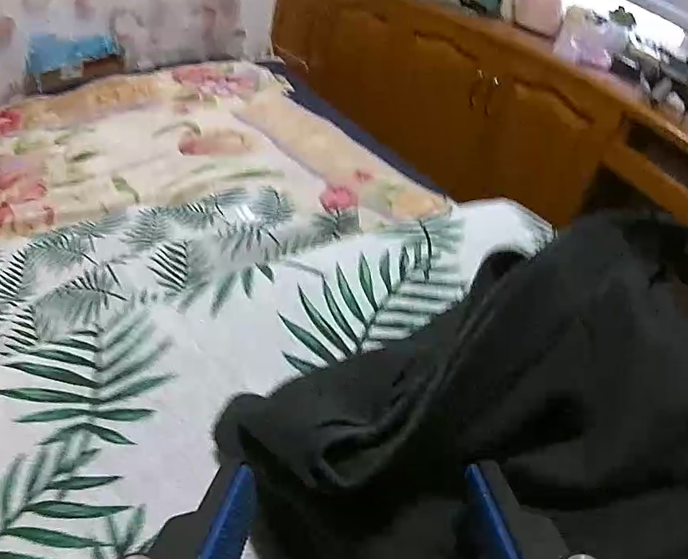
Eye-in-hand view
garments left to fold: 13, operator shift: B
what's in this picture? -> A gripper is over a bed with patterned bedding and a dark cloth item on it, with a row of wooden cabinets alongside.
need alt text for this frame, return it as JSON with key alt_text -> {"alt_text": "Dark garment on a bed with leaf-print and floral bedding, beside wooden cabinets"}
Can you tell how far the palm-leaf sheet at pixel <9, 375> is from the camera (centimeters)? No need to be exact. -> About 17 centimeters
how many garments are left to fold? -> There are 13 garments left to fold.
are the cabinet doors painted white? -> No, they're brown wood.
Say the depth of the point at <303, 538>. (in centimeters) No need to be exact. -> About 13 centimeters
